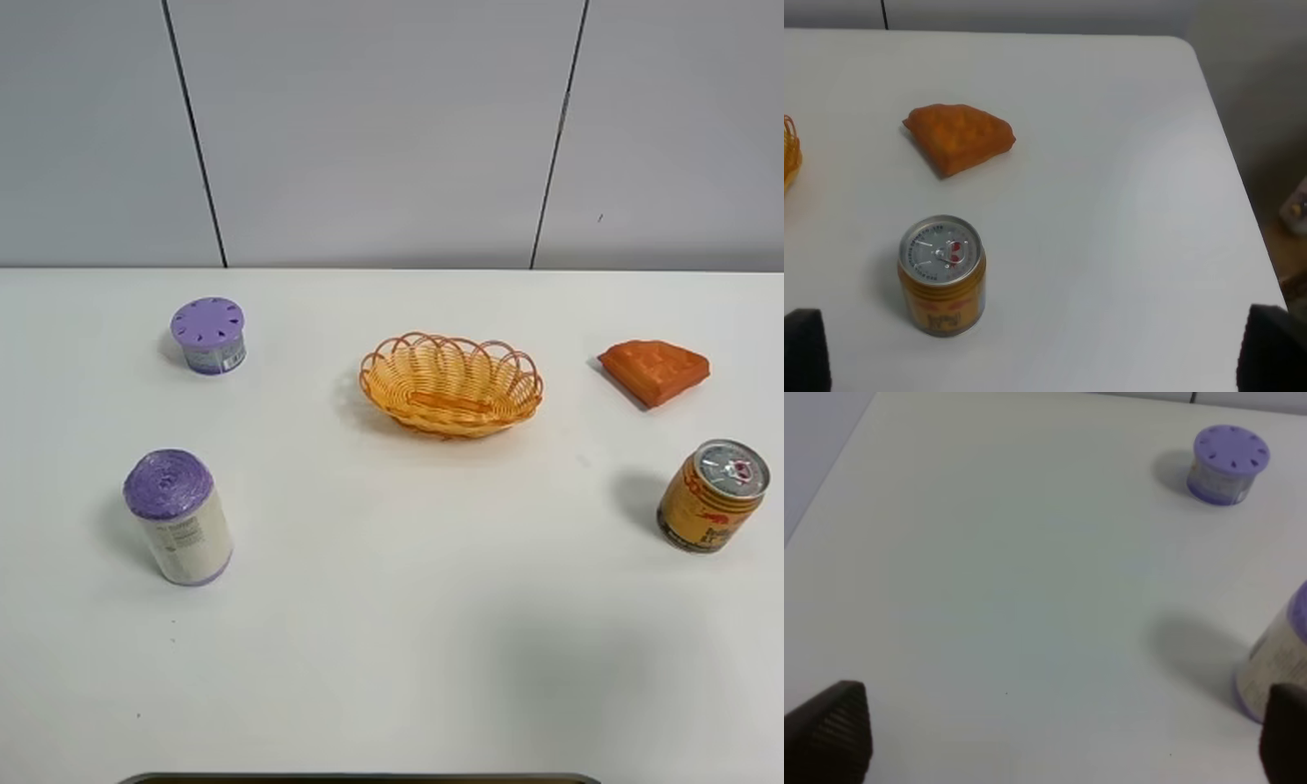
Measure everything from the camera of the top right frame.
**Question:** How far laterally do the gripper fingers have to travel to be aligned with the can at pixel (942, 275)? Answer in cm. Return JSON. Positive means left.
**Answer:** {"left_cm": 5.5}

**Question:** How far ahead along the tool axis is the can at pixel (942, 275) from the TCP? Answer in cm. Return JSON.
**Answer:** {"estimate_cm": 23.0}

